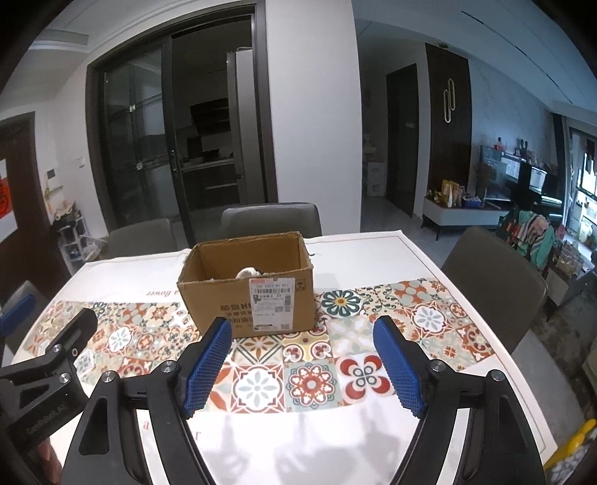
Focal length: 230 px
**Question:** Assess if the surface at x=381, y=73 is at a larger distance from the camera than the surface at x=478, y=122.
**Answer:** yes

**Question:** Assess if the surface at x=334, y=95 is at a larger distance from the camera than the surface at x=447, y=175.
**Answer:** no

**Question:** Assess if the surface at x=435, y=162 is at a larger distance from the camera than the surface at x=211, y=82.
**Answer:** no

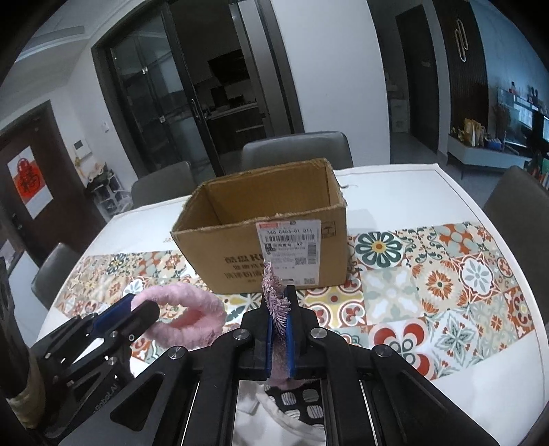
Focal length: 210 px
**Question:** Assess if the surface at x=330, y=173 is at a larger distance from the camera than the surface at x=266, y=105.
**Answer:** no

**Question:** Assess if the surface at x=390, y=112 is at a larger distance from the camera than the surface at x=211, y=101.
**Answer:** no

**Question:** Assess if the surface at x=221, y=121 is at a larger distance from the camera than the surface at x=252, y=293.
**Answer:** yes

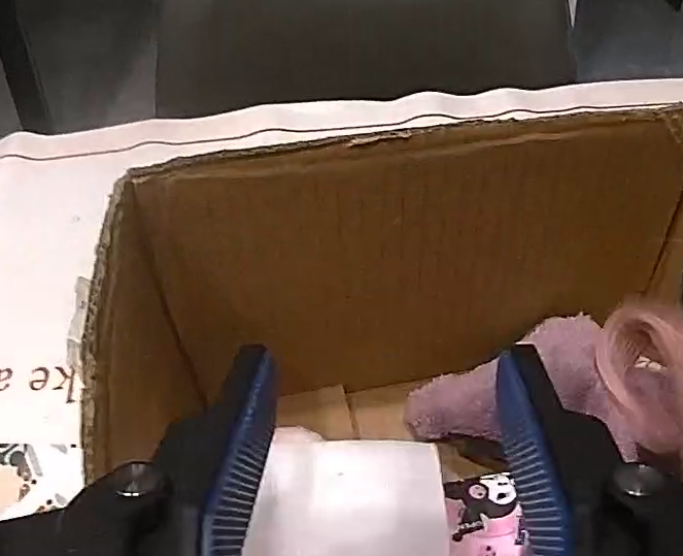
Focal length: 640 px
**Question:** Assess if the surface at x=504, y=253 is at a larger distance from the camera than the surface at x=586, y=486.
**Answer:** yes

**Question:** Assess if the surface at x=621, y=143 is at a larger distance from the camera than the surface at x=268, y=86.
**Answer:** no

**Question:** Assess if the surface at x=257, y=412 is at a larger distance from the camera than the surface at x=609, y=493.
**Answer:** yes

